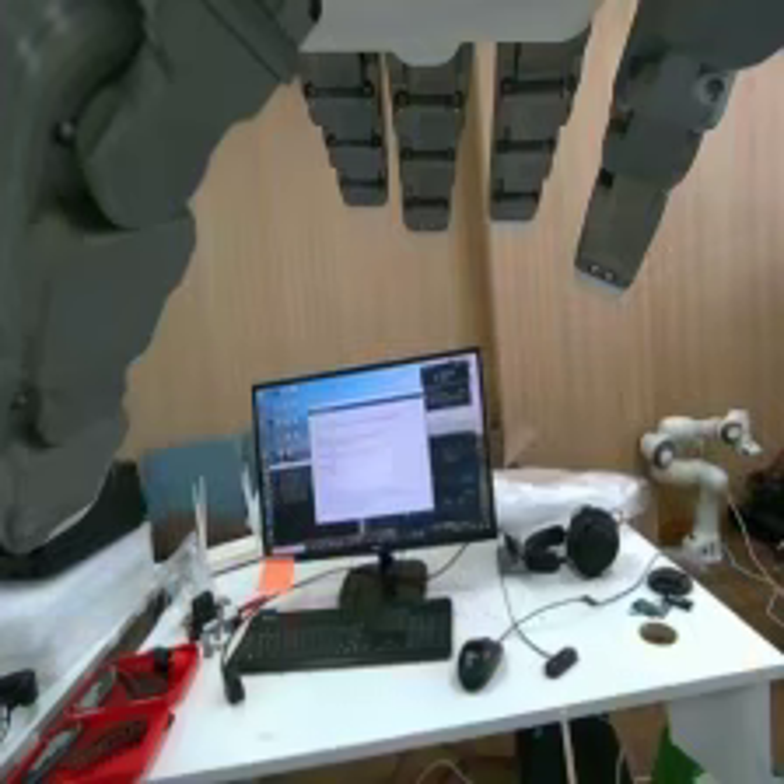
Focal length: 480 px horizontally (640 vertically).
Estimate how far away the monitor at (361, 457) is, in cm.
110.9
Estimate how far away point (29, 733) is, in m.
0.86
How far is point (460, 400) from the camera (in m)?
1.07
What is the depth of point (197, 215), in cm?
273.3
